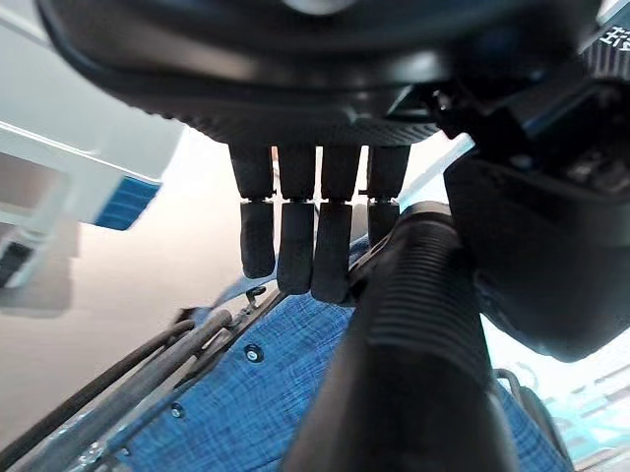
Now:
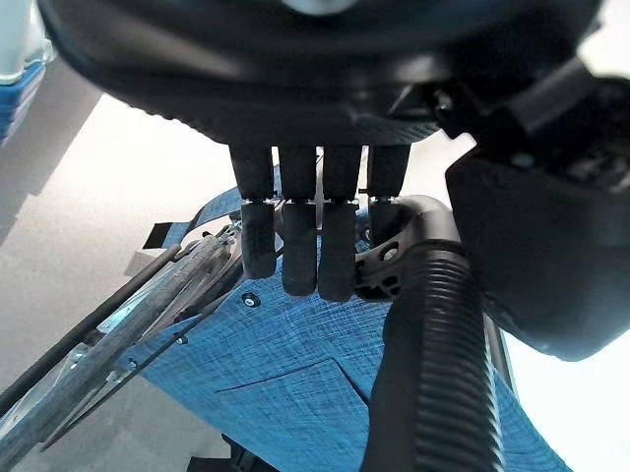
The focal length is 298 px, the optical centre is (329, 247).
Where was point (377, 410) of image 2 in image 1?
on the gripper
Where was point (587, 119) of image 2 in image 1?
on the gripper
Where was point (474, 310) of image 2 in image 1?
on the gripper
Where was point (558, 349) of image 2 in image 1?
on the gripper
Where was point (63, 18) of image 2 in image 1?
on the gripper
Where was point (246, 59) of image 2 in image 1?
on the gripper
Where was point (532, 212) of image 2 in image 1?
on the gripper
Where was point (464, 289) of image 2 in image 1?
on the gripper
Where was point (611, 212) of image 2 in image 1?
on the gripper
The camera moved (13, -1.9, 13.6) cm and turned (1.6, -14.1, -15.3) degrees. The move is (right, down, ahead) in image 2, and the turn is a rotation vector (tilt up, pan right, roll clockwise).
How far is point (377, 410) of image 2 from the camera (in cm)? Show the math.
Match in image 1: it moves with the camera, so can't triangulate
Depth by eye ≈ 4.9 cm
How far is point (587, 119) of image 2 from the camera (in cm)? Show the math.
Match in image 1: it moves with the camera, so can't triangulate
Depth by eye ≈ 4.6 cm
